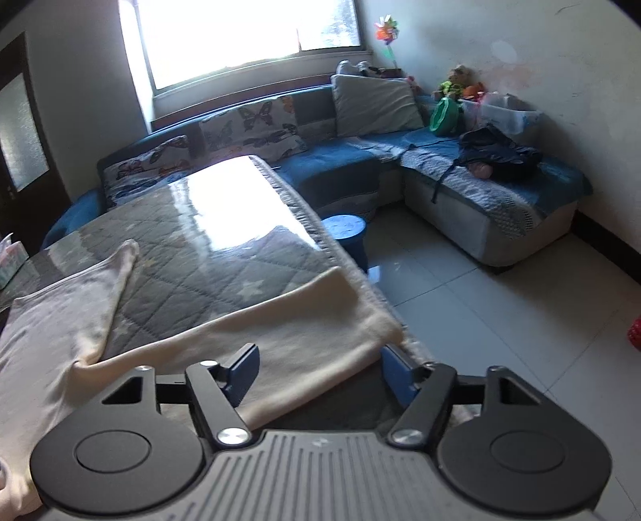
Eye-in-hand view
Prompt: I'd like the distance from the camera to the point at (188, 198).
Response: about 445 mm

Prompt: Find the distance between the point at (484, 262) and the camera.
Response: about 1134 mm

Prompt: Along the viewing direction, how far away is the point at (269, 273)?
Response: about 250 mm

Prompt: What depth does the camera see the point at (566, 308) at?
Response: about 903 mm

Prompt: how much behind the point at (260, 126) is the point at (221, 81)
Response: about 381 mm

Prompt: Check whether the distance from the camera to the point at (398, 186) exceeds 3200 mm.
Response: nope

